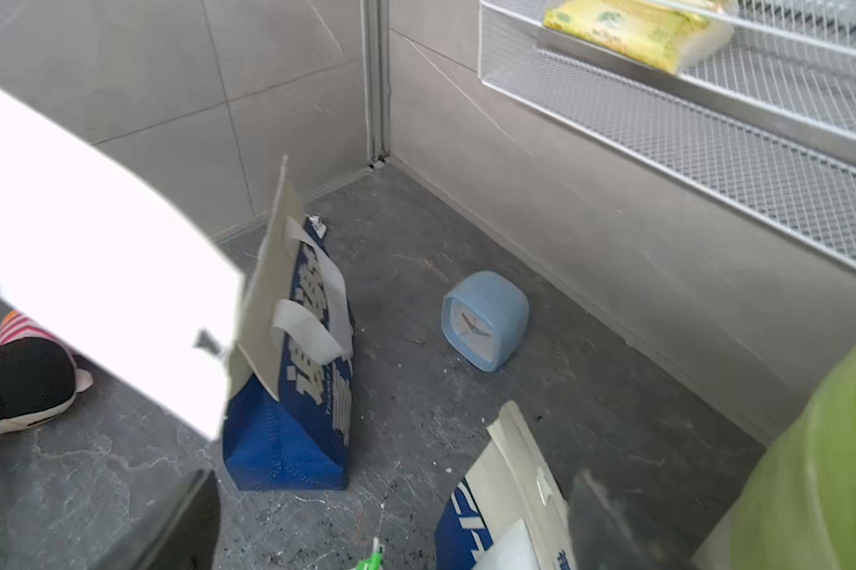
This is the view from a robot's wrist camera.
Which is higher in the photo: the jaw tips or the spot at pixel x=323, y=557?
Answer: the jaw tips
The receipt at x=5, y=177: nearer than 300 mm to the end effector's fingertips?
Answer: yes
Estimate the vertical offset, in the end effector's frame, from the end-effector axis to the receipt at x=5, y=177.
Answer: up: 49 mm
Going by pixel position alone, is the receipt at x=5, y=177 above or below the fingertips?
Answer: above
